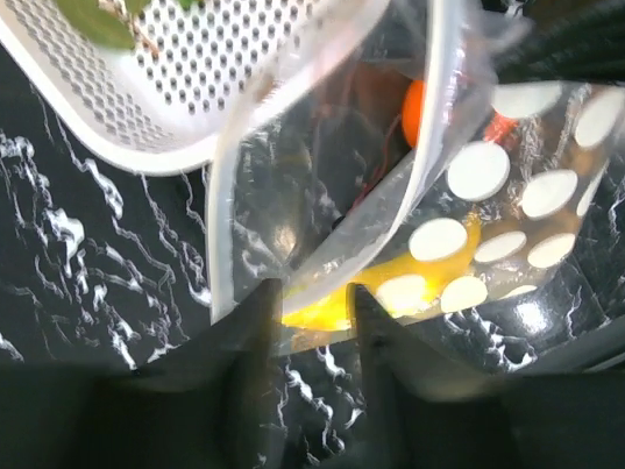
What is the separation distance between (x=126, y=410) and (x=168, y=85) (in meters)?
0.357

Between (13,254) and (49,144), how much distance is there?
0.106 metres

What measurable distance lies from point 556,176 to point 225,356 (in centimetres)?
17.7

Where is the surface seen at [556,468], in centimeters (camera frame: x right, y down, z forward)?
(1.7, 1.6, 3.0)

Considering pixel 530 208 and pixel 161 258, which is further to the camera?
pixel 161 258

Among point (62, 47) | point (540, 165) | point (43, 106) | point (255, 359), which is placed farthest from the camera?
point (43, 106)

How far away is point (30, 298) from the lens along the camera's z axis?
41.1cm

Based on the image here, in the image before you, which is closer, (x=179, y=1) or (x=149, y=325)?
(x=179, y=1)

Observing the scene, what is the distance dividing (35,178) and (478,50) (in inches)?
14.64

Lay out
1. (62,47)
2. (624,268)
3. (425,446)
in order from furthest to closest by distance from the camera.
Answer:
1. (624,268)
2. (62,47)
3. (425,446)

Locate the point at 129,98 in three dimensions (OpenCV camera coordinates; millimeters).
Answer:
(-139, -104, 347)

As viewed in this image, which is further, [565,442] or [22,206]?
[22,206]

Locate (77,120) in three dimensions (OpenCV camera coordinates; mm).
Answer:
(-148, -72, 286)

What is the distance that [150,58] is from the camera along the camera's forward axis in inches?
13.99

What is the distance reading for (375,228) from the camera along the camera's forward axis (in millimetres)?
214

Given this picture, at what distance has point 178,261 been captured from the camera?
1.266 ft

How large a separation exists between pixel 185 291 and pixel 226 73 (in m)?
0.182

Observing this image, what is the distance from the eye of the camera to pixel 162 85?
358 millimetres

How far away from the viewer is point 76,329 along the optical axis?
410 mm

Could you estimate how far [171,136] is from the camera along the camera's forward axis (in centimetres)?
34.1

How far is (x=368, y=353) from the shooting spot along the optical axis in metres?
0.090

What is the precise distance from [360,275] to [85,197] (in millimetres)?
275

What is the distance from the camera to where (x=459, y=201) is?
0.676ft
